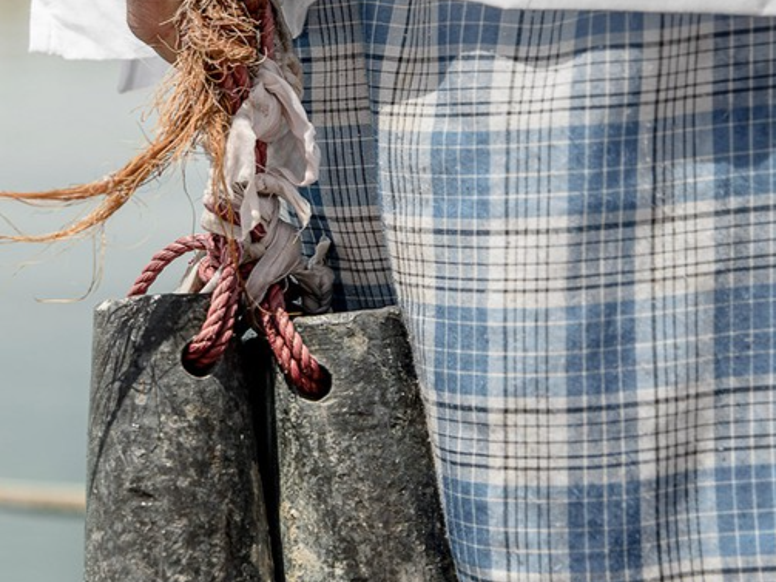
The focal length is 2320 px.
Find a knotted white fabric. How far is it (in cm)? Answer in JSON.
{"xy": [267, 182], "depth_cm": 89.3}
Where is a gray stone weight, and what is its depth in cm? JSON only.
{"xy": [363, 524], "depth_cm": 86.7}
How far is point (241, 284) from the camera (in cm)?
89.7
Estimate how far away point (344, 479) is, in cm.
86.8
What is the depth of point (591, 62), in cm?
82.2
